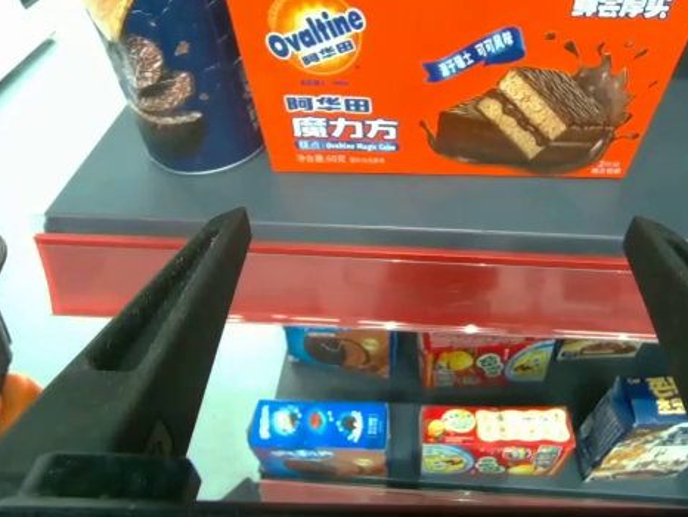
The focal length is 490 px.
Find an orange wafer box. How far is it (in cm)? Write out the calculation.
Location: (452, 80)
Edges: (250, 81), (668, 81)
Span in the image = 668 - 250 = 418 px
True span ≈ 17.7 cm
Distance = focal length * true span / span in the image = 490 * 17.7 / 418 = 20.7 cm
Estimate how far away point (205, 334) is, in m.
0.101
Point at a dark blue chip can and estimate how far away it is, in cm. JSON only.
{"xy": [164, 22], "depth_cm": 19.2}
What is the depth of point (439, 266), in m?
0.219
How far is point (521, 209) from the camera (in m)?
0.229
